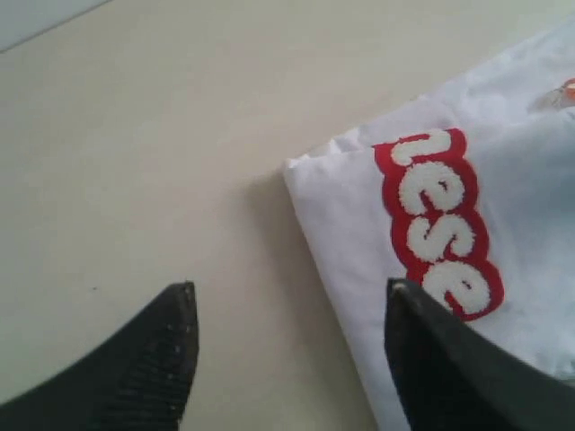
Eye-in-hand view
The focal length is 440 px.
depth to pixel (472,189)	0.329 m
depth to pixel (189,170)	0.365 m
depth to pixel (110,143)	0.369 m
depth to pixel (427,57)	0.384 m
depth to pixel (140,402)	0.079 m
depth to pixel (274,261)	0.349 m
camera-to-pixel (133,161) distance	0.366 m
